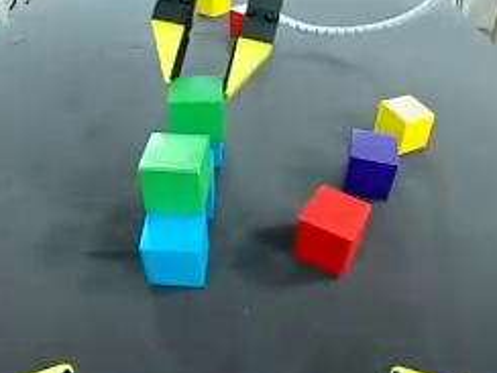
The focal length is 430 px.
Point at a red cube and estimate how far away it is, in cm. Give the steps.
Location: (335, 219)
Opposite edges: (314, 266), (346, 194)
Apparent span = sqrt((346 - 314)^2 + (266 - 194)^2) = 79 px
True span: about 4.2 cm
Distance from the camera = focal length * true span / apparent span = 430 * 4.2 / 79 = 22.9 cm
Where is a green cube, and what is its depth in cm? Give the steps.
Location: (176, 168)
Opposite edges: (176, 135), (176, 212)
Apparent span = 212 - 135 = 77 px
True span: about 3.8 cm
Distance from the camera = focal length * true span / apparent span = 430 * 3.8 / 77 = 21.2 cm
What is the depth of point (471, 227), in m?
0.25
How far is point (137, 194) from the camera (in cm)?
27.0
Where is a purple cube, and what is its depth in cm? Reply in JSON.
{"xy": [375, 151], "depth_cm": 25.0}
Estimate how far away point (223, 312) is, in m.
0.21
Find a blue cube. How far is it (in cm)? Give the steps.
Location: (176, 239)
Opposite edges: (174, 215), (174, 286)
Apparent span = 286 - 215 = 71 px
True span: about 3.7 cm
Distance from the camera = focal length * true span / apparent span = 430 * 3.7 / 71 = 22.4 cm
